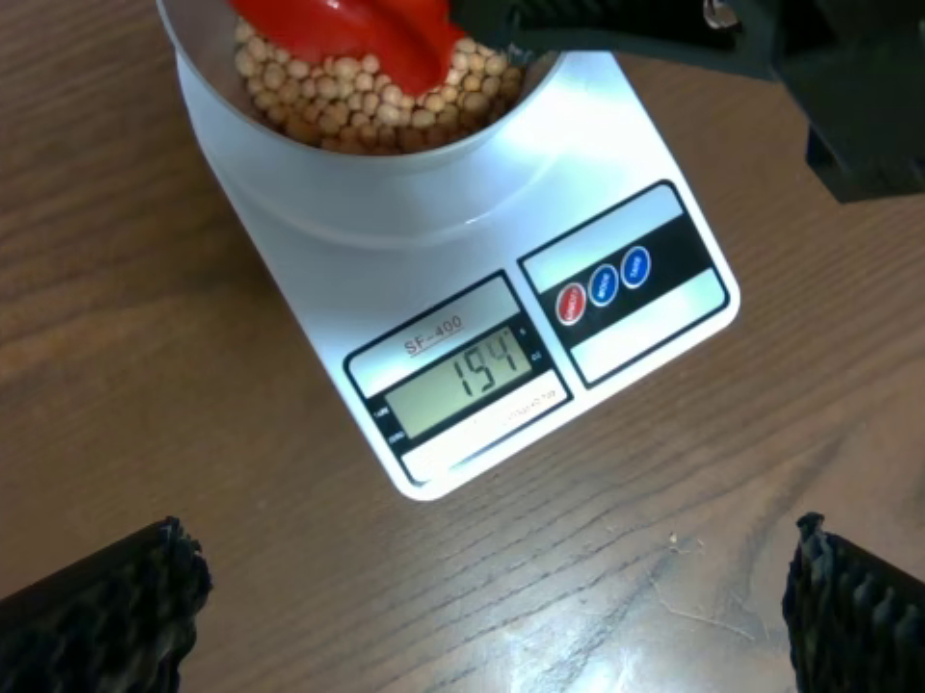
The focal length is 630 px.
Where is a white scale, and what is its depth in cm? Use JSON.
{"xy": [498, 266], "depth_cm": 23.0}
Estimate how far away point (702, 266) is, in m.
0.241
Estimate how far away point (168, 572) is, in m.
0.090
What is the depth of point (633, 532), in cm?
24.8
